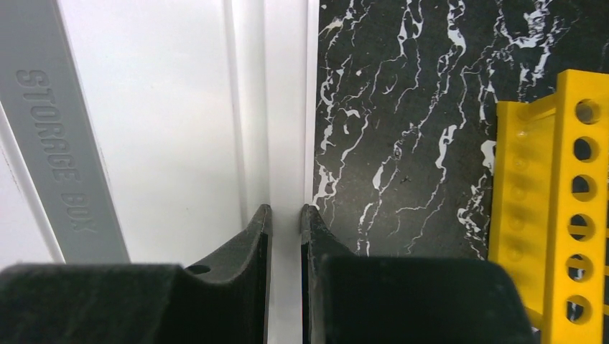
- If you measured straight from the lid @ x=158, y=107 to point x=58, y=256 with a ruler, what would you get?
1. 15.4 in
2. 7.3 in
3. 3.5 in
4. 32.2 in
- 3
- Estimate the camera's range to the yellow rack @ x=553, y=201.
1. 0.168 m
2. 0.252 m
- 2
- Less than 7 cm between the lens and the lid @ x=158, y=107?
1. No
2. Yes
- 1
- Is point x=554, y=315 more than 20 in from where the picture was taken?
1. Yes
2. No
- 2
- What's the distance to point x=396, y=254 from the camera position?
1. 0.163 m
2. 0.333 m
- 2
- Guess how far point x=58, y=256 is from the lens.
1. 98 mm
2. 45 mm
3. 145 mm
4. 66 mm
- 3
